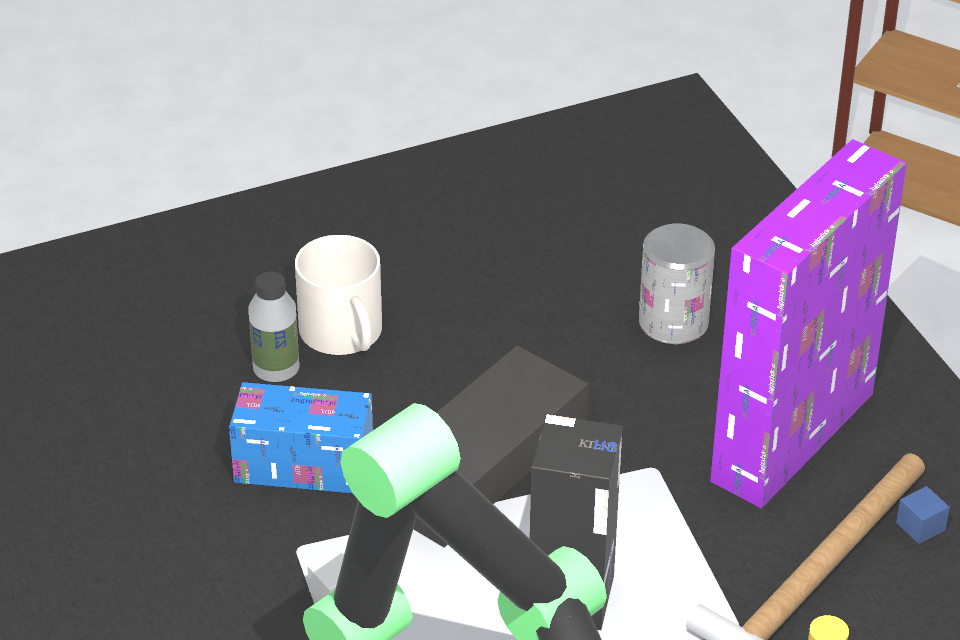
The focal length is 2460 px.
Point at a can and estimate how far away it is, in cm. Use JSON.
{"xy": [676, 283], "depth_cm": 252.8}
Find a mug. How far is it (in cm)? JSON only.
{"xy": [339, 294], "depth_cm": 252.1}
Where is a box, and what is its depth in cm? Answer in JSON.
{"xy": [296, 435], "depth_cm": 237.9}
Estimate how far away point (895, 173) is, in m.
2.32
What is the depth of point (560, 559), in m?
2.09
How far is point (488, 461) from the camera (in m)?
2.38
